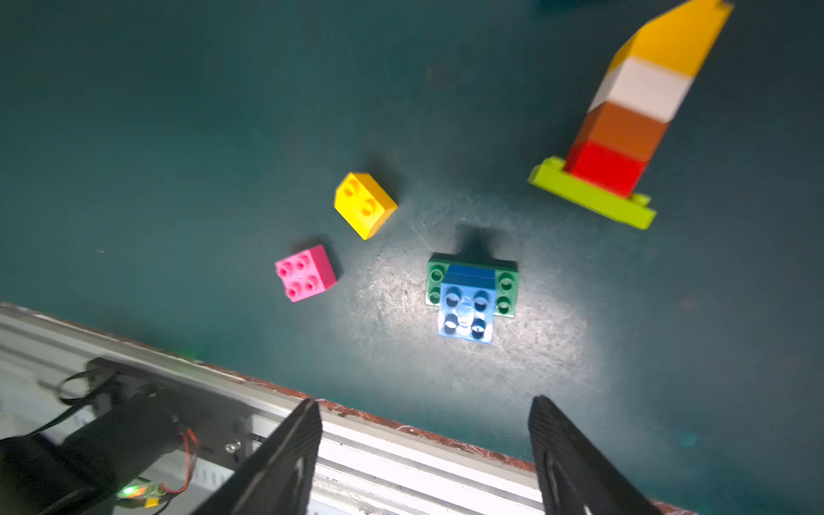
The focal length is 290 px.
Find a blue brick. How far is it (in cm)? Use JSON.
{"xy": [468, 292], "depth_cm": 16.9}
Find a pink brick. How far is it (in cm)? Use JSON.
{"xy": [304, 271], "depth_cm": 22.2}
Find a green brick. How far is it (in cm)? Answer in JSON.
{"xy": [507, 276], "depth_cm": 19.6}
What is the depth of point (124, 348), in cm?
31.0
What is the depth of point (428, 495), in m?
0.258
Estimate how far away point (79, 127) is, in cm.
26.9
